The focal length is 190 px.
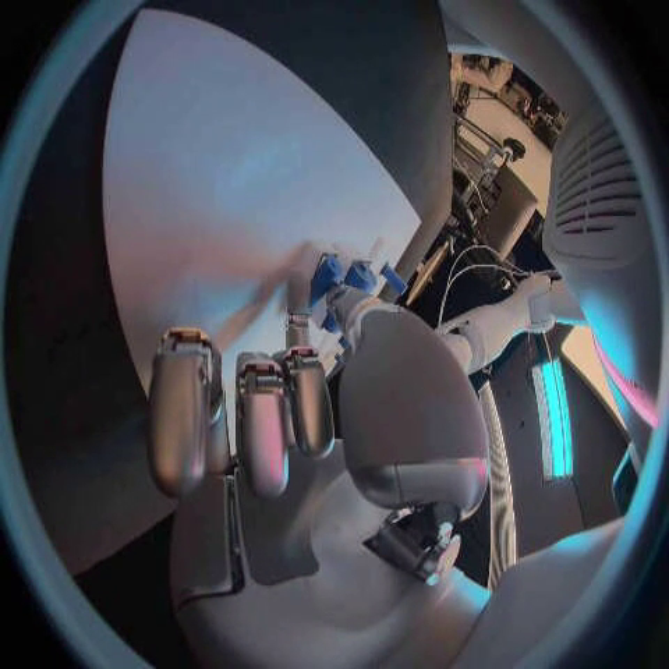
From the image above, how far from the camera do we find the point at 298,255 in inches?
4.85

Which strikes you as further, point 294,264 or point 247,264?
point 294,264

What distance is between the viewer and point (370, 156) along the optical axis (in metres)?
0.108

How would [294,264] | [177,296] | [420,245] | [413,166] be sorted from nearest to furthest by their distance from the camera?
[177,296], [294,264], [413,166], [420,245]

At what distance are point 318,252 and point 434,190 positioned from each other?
0.265 meters

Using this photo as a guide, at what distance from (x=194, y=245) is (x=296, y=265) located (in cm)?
7.2

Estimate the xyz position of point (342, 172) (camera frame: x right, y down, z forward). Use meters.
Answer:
(0.008, -0.082, 0.101)

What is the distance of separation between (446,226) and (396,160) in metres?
0.674

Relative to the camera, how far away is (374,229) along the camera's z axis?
0.180 m

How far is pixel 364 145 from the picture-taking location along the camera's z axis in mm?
98

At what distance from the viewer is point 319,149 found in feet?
0.263

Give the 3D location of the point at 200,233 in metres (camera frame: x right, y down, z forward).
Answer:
(-0.055, -0.034, 0.063)

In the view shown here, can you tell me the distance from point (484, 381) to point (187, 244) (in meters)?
3.461

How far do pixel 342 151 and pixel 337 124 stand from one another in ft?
0.050

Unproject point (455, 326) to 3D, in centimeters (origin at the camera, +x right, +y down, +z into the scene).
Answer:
(28.8, -1.4, 37.6)

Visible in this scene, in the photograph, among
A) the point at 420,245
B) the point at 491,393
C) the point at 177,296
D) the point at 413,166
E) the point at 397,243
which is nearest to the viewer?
the point at 177,296

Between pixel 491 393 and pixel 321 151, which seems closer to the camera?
pixel 321 151

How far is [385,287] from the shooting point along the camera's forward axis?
1.315 ft

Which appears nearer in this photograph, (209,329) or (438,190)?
(209,329)

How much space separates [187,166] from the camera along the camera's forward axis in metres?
0.044

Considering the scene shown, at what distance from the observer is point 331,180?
10.0 cm

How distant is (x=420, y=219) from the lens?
0.951 feet

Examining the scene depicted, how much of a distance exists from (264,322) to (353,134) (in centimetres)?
12.1
